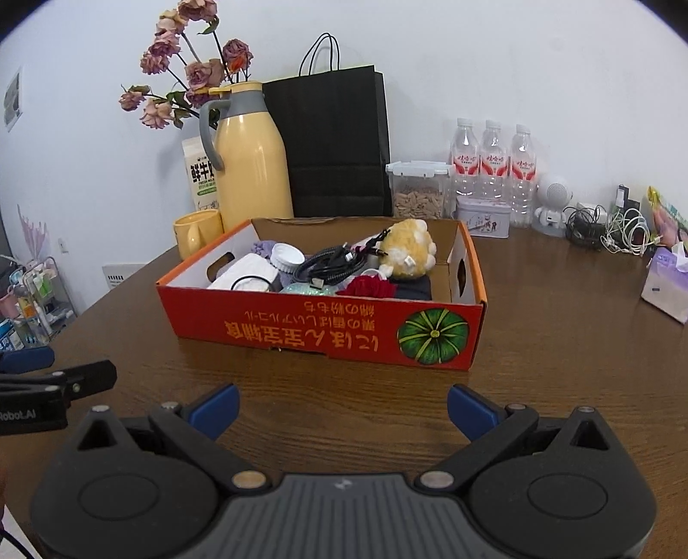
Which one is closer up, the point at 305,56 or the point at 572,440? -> The point at 572,440
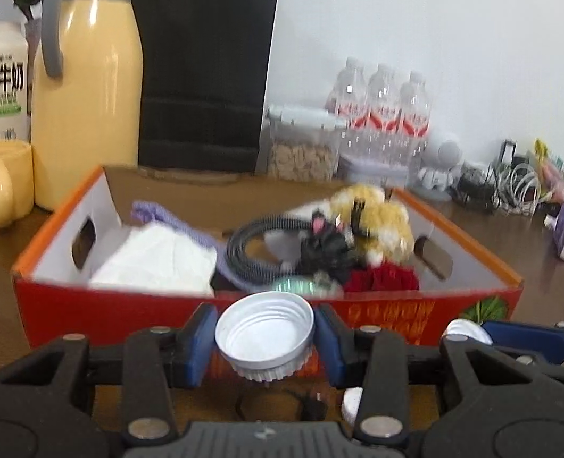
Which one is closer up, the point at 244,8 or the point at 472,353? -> The point at 472,353
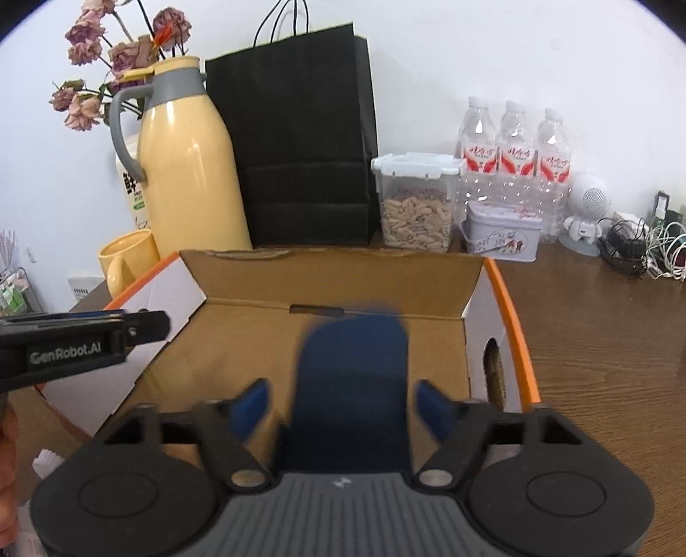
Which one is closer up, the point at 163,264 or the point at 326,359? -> The point at 326,359
